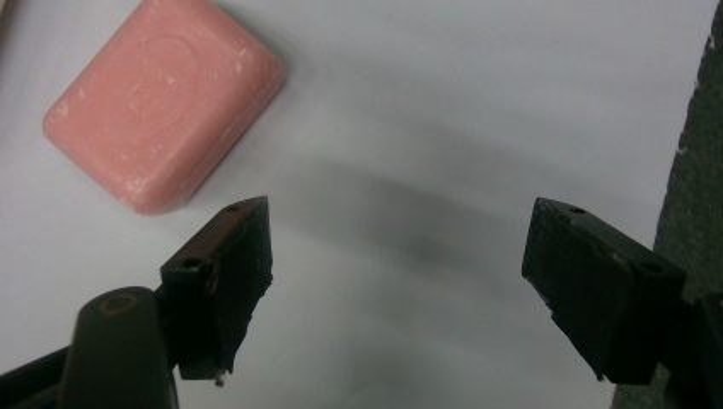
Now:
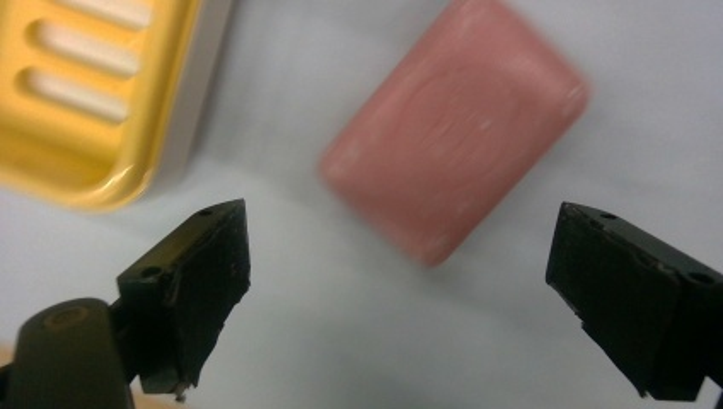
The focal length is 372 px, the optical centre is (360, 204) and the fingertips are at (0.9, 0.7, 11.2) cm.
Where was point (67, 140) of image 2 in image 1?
out of view
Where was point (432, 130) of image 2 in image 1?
[129, 87]
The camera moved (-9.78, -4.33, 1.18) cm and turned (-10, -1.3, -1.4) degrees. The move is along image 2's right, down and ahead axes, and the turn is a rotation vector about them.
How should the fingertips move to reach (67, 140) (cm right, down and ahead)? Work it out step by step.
In image 1: out of view, so can't triangulate
Depth: about 13.3 cm
Right of the camera = (x - centre x) * depth / focal length = (67 - 360) * 13.3 / 372 = -10.5 cm
Down from the camera = (y - centre y) * depth / focal length = (140 - 204) * 13.3 / 372 = -2.3 cm
Offset = (right, down, depth) - fingertips = (-10.5, -2.3, 13.3) - (0.9, 0.7, 11.2) = (-11.4, -3.0, 2.1) cm
Is that point where the fingertips would close? no
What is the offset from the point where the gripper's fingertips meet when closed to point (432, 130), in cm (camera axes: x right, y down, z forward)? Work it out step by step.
In image 1: (129, 87)
Lens distortion: small
With the camera's turn undone = (129, 87) rotated by (10, 1.3, 1.4) degrees = (128, 7)
Parallax in x = 128 - 432 = -304 px
Pixels from centre = 128 - 360 = -232 px
Depth = (focal length * move right - pixels from centre * move ahead) / parallax = (372 * (-9.78) - (-232) * 1.18) / (-304) = (-3638.16 - (-273.76)) / (-304) = -3364.4 / (-304) = 11.1 cm
Right of the camera = (x - centre x) * depth / focal length = (432 - 360) * 11.1 / 372 = 2.1 cm
Down from the camera = (y - centre y) * depth / focal length = (130 - 204) * 11.1 / 372 = -2.2 cm
Offset = (right, down, depth) - fingertips = (2.1, -2.2, 11.1) - (0.9, 0.7, 11.2) = (1.2, -2.9, -0.1) cm
Is that point where the fingertips would close? no
